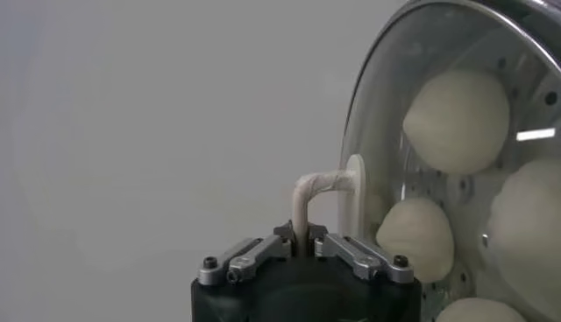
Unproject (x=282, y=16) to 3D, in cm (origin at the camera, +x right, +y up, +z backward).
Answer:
(0.1, 25.7, -50.5)

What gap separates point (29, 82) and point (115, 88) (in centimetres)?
13.8

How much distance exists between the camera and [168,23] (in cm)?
49.1

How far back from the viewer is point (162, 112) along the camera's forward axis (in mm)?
483

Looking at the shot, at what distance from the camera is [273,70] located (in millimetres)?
501

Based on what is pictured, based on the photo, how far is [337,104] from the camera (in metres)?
0.507

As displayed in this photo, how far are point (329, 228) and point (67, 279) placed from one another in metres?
0.438

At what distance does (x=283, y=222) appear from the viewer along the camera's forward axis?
493mm

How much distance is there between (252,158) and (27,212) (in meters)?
0.375

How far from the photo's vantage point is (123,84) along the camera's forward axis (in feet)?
1.578

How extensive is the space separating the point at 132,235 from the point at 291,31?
438 millimetres

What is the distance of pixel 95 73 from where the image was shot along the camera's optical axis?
18.86 inches

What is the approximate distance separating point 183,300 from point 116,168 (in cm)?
24.5

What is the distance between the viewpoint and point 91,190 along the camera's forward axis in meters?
0.470

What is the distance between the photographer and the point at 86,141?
0.473 m

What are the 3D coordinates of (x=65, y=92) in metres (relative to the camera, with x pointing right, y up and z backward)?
(-0.361, 0.116, -0.475)

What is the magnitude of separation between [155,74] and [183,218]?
24.7cm

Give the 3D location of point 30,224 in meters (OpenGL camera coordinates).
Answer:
(-0.410, -0.101, -0.464)
